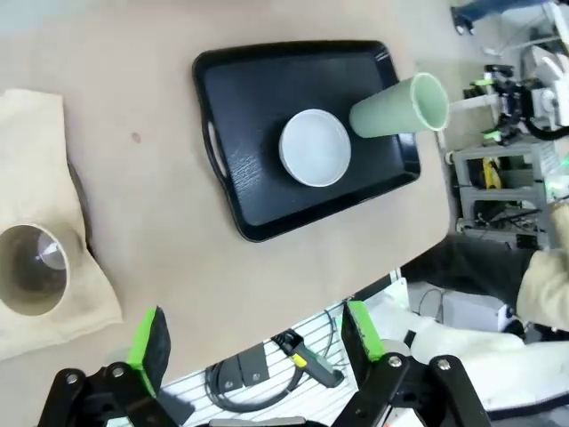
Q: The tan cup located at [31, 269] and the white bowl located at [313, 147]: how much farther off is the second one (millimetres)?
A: 159
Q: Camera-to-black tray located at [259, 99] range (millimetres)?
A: 472
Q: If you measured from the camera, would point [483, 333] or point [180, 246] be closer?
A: point [180, 246]
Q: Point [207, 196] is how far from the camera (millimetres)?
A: 451
